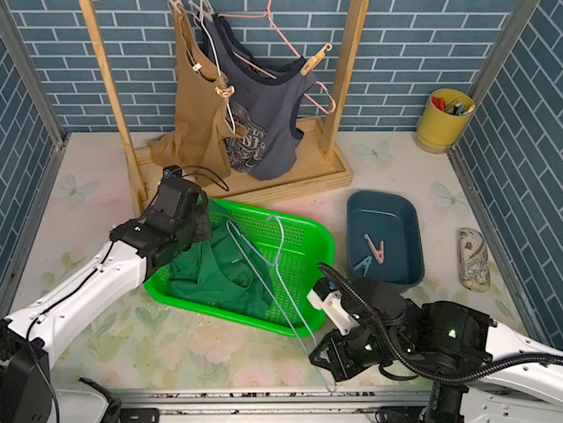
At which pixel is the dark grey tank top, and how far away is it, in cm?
(263, 132), 100.1 cm
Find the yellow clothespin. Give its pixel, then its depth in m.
(311, 65), 0.771 m
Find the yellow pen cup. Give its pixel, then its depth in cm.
(447, 111), 115.7 cm
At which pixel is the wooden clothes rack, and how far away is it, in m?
(331, 168), 1.156 m
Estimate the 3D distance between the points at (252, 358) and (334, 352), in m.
0.28
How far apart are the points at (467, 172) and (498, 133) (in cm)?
17.8
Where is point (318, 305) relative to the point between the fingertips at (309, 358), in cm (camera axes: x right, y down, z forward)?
1.0, -9.9, -2.8
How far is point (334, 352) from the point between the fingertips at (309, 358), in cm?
10.7
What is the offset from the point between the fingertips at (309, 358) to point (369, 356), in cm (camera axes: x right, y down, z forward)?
6.8, -5.1, -10.6
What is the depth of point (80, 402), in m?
0.58
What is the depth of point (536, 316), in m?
0.94
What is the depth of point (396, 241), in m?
1.00
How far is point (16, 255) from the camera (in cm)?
103.5
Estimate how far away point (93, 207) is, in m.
1.11
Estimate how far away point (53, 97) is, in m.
1.17
